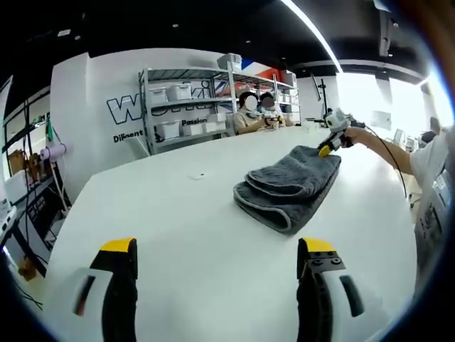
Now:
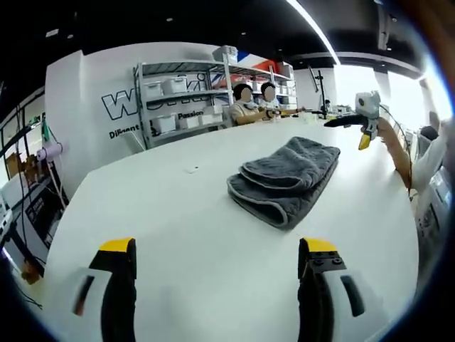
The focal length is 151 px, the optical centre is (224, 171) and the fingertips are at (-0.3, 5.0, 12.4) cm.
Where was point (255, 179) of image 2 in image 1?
[260, 187]
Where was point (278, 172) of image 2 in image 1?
[282, 180]
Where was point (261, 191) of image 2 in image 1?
[266, 198]
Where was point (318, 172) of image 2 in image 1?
[319, 180]
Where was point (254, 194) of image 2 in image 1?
[259, 200]
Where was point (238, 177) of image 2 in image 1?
[244, 185]
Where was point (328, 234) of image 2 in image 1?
[329, 237]
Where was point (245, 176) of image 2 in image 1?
[251, 184]
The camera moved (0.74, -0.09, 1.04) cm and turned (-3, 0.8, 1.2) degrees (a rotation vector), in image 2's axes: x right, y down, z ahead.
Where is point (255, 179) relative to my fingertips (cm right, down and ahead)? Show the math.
In image 1: (260, 187)
Lens distortion: small
Without the rotation = (260, 187) rotated by (3, -0.8, -1.2) degrees = (258, 178)
Disparity in x = 258 - 255 = 3 px, too small to triangulate
Estimated depth ~ 28.1 cm
Right of the camera = (x - centre x) * depth / focal length = (255 - 224) * 28.1 / 151 = 5.8 cm
Down from the camera = (y - centre y) * depth / focal length = (179 - 171) * 28.1 / 151 = 1.5 cm
From the fingertips = (right, down, depth) - fingertips = (5.8, 1.5, 28.1) - (-0.3, 5.0, 12.4) = (6.1, -3.5, 15.7) cm
Between the fingers? no
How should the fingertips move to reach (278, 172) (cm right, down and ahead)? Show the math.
In image 1: (282, 180)
Lens distortion: small
Without the rotation = (282, 180) rotated by (3, -0.8, -1.2) degrees = (280, 171)
Disparity in x = 280 - 278 = 2 px, too small to triangulate
Estimated depth ~ 28.6 cm
Right of the camera ~ 10.8 cm
Down from the camera ~ 0.1 cm
From the fingertips = (right, down, depth) - fingertips = (10.8, 0.1, 28.6) - (-0.3, 5.0, 12.4) = (11.1, -4.9, 16.2) cm
Between the fingers? no
